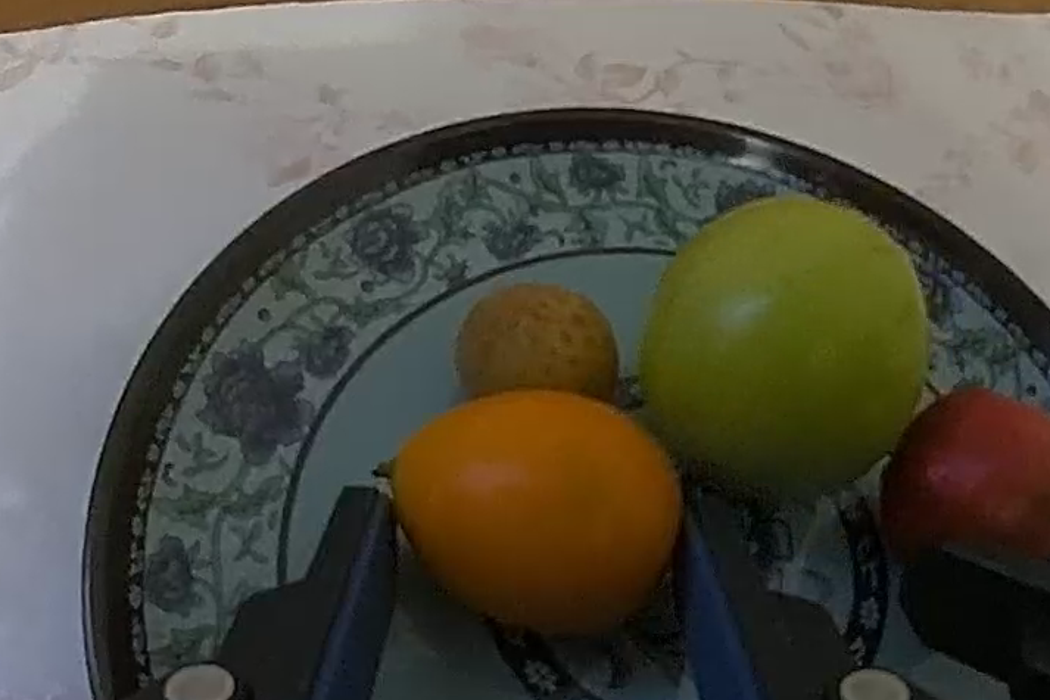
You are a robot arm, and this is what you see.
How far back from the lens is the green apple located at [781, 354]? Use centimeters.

I'd say 11.3 centimeters.

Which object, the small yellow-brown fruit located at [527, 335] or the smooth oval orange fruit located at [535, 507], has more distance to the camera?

The small yellow-brown fruit is the more distant one.

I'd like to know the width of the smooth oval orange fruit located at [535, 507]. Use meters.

It's about 0.037 meters across.

